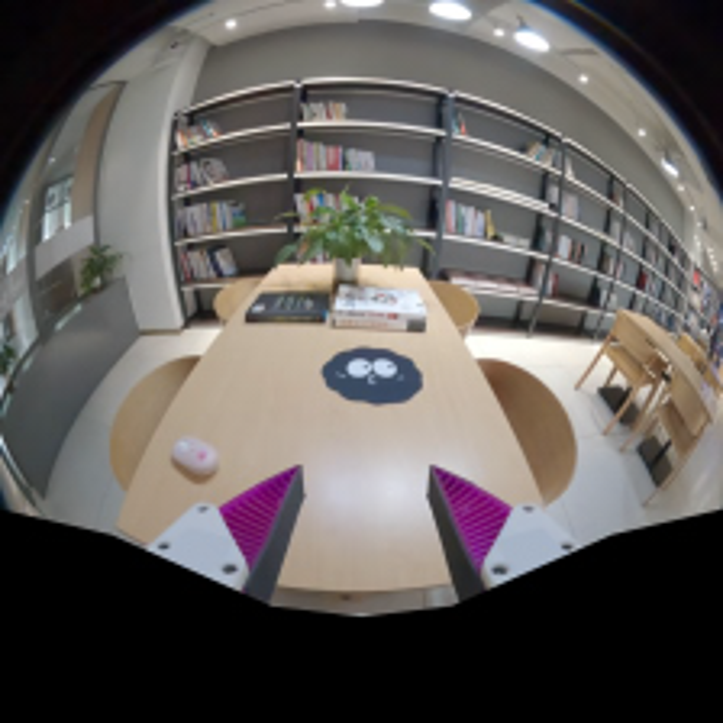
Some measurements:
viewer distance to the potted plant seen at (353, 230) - 80.6 centimeters
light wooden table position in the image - (324, 437)
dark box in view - YES
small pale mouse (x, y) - (195, 456)
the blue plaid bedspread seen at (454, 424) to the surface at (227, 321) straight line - Blue plaid bedspread not found
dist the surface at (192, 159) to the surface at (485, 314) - 324.3 centimeters
